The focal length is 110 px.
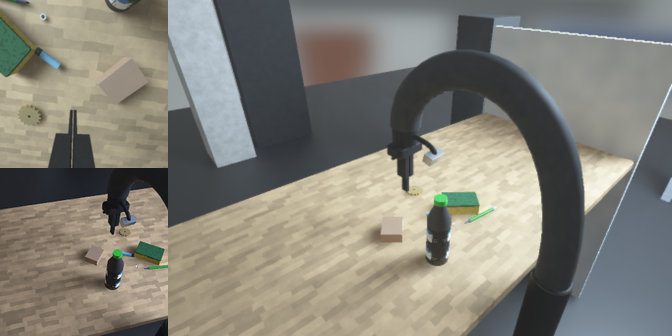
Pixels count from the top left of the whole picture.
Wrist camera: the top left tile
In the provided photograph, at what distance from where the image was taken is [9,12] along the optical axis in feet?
0.559

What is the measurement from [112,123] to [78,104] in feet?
0.319

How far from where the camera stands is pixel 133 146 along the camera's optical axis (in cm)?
28.7

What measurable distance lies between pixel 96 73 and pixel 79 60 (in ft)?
0.140

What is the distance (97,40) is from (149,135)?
0.258 meters

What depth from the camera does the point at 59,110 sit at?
23.6cm

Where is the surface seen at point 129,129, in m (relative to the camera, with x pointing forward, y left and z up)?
(0.269, -0.107, -0.111)

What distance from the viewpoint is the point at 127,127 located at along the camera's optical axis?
0.872 ft

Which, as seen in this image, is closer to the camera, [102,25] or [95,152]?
[102,25]

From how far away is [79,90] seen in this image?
0.742ft

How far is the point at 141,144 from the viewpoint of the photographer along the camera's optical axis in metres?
0.287

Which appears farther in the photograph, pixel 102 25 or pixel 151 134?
pixel 151 134

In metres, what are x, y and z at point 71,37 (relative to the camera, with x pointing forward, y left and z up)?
(0.193, 0.024, 0.084)

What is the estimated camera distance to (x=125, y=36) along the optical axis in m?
0.202

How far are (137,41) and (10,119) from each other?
31.5 cm

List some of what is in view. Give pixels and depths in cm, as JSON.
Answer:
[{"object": "nut", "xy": [45, 17], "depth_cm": 17.4}, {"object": "gear", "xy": [29, 115], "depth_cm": 22.4}, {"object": "battery", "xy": [47, 57], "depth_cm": 18.6}, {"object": "block", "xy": [121, 80], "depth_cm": 19.7}]

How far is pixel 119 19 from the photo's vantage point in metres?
0.193
